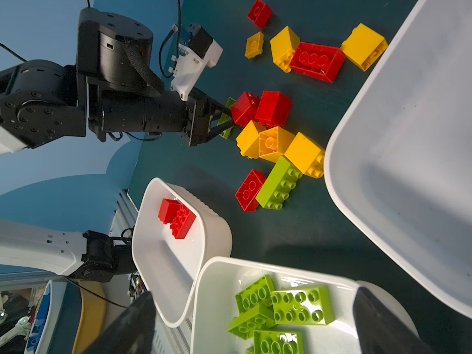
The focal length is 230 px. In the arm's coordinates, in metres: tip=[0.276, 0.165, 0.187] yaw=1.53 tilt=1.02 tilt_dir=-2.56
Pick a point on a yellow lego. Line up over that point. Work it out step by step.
Yellow lego: at (364, 45)
Going straight down, the gripper lands at: (375, 269)
Gap right in the image ≈ 0.027 m (as if seen from straight overhead; perspective puts the point's pixel left of the landing spot)
Gap up in the image ≈ 0.215 m
Image right, in the arm's axes = (cos(yaw), sin(yaw)) = (cos(1.53), sin(1.53)) = (0.041, 0.999)
Image up, in the arm's axes = (-sin(yaw), cos(yaw)) = (-0.999, 0.041)
Move = gap right * image right + gap up * image up = 0.027 * (0.041, 0.999) + 0.215 * (-0.999, 0.041) = (-0.214, 0.036) m
New position = tip + move = (0.276, 0.165) + (-0.214, 0.036) = (0.062, 0.201) m
Distance to move = sqrt((-0.214)^2 + 0.036^2) = 0.217 m
Lined up already (within 0.02 m)? 0.217 >= 0.02, so no
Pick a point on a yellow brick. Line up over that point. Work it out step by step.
Yellow brick: at (305, 153)
Going straight down, the gripper lands at: (375, 269)
Gap right in the image ≈ -0.046 m
Gap up in the image ≈ 0.114 m
Image right, in the arm's axes = (cos(yaw), sin(yaw)) = (cos(1.53), sin(1.53)) = (0.041, 0.999)
Image up, in the arm's axes = (-sin(yaw), cos(yaw)) = (-0.999, 0.041)
Move = gap right * image right + gap up * image up = -0.046 * (0.041, 0.999) + 0.114 * (-0.999, 0.041) = (-0.116, -0.041) m
New position = tip + move = (0.276, 0.165) + (-0.116, -0.041) = (0.160, 0.124) m
Distance to move = sqrt((-0.116)^2 + (-0.041)^2) = 0.123 m
Lined up already (within 0.02 m)? 0.123 >= 0.02, so no
